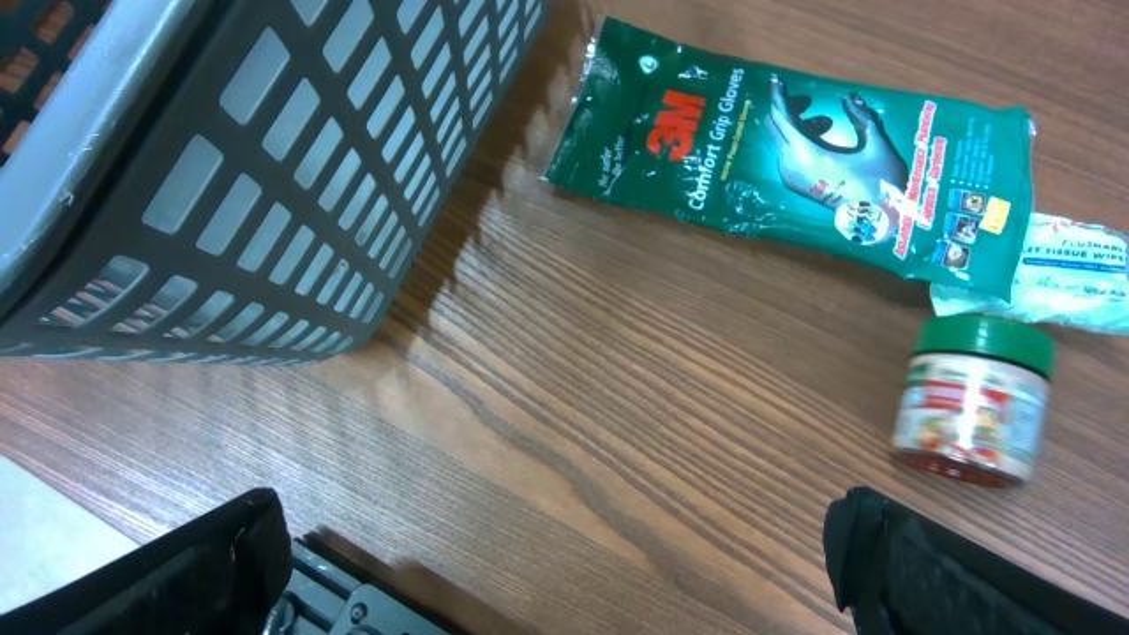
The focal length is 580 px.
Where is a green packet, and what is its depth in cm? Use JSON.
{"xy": [868, 173], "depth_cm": 36.7}
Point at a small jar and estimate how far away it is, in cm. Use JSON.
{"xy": [981, 362], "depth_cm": 30.6}
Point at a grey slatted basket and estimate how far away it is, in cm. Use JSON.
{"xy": [260, 194], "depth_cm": 18.6}
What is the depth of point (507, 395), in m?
0.38
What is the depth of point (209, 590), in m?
0.08
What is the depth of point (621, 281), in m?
0.39
